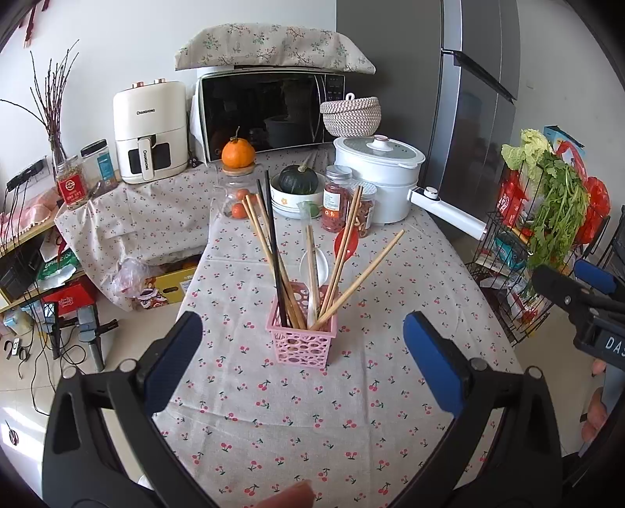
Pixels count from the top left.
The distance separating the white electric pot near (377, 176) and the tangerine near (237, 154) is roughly 31.8cm.
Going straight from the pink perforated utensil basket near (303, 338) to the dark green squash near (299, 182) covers 39.9cm.
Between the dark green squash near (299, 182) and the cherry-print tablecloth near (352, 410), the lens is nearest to the cherry-print tablecloth.
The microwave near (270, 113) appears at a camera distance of 60.8cm.
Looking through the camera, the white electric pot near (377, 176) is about 49.2cm away.
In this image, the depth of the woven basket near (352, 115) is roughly 53.3cm.
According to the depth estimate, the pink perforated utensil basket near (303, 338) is 26.0cm from the camera.
